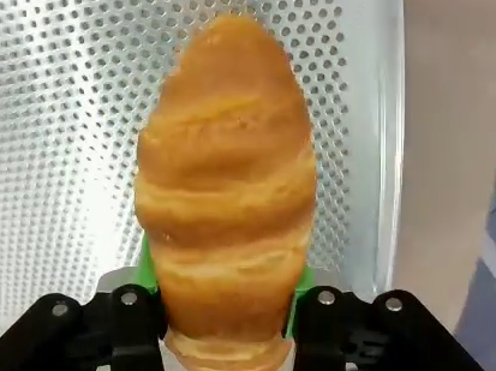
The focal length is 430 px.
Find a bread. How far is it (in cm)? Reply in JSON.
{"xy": [225, 173], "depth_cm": 9.9}
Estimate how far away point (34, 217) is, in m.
0.27
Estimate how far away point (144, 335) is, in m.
0.09
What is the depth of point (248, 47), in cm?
10.6
